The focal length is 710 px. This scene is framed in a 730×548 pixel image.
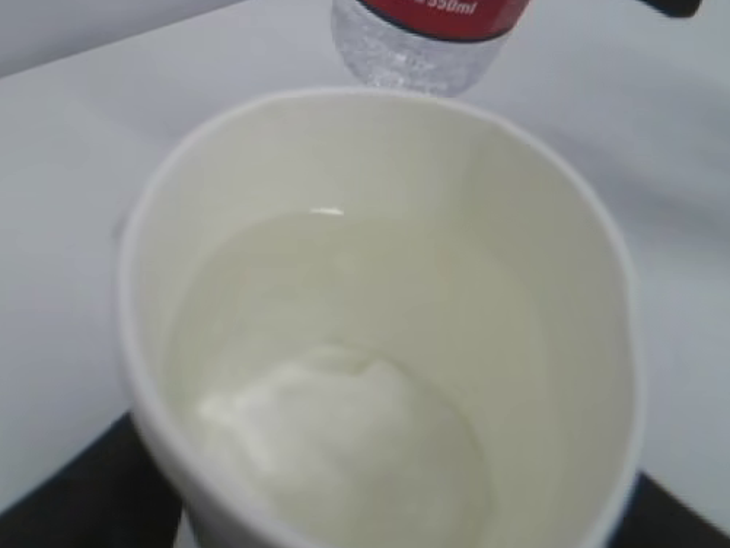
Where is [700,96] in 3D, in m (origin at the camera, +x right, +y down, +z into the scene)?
(0.214, -0.113, 0.463)

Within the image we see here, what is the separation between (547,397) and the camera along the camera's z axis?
0.371 feet

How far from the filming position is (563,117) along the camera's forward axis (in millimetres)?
432

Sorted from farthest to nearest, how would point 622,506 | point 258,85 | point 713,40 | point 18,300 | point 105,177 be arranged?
point 713,40, point 258,85, point 105,177, point 18,300, point 622,506

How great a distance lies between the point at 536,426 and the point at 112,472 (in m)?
0.061

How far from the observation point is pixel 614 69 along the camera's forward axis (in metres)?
0.485

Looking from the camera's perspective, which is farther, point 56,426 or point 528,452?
point 56,426

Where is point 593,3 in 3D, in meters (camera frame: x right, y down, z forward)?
(0.181, -0.215, 0.568)

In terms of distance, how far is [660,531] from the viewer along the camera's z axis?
83mm

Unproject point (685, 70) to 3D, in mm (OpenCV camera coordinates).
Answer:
(217, -138, 490)

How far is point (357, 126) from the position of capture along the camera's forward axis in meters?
0.111

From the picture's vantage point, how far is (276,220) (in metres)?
0.119

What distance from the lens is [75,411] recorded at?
25.5 centimetres

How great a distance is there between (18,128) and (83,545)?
14.15 inches

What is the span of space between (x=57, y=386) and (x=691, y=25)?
1.685ft

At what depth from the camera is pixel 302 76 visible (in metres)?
0.447

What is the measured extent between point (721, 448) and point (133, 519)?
23.4 centimetres

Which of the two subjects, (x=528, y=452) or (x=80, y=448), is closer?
(x=528, y=452)

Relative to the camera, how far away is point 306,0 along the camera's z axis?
536 millimetres

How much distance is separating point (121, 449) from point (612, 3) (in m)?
0.578

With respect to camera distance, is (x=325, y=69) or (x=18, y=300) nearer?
(x=18, y=300)

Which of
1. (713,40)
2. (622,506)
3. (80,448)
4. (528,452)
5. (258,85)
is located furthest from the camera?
(713,40)

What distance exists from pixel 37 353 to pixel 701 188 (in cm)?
33.2
